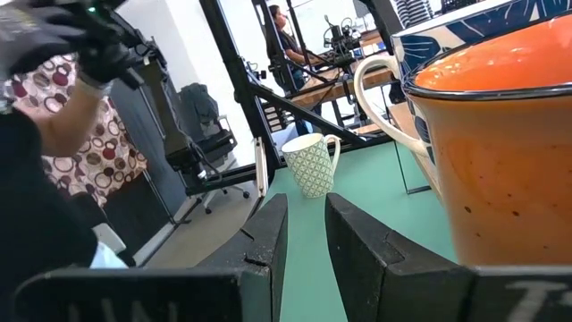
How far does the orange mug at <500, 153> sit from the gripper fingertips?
Close to 6.0 centimeters.

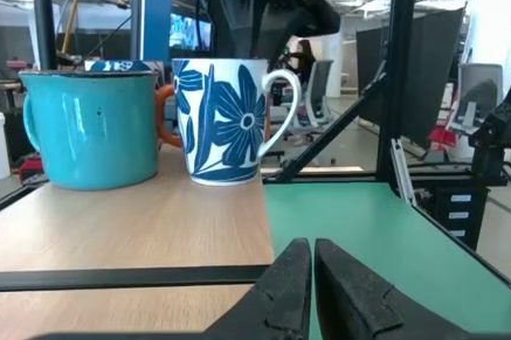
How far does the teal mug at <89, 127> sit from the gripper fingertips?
Close to 26.0 centimeters.

